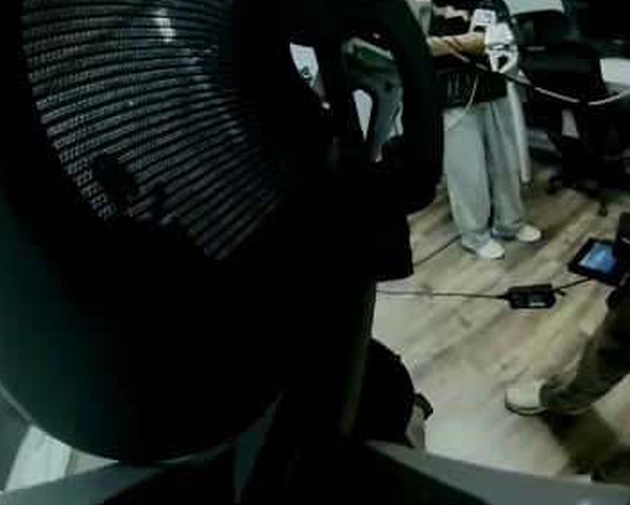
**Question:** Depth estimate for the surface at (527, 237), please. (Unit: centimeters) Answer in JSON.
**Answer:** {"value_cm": 134.7}

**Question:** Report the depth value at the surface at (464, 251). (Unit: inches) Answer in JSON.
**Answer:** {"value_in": 58.8}

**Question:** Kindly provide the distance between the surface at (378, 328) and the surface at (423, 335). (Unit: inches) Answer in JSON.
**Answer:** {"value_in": 9.2}

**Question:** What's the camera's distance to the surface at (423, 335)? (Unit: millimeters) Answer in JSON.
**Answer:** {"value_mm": 1178}

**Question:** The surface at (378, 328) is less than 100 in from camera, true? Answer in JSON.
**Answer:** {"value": true}

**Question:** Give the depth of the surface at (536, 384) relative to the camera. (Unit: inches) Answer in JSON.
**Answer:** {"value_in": 30.1}

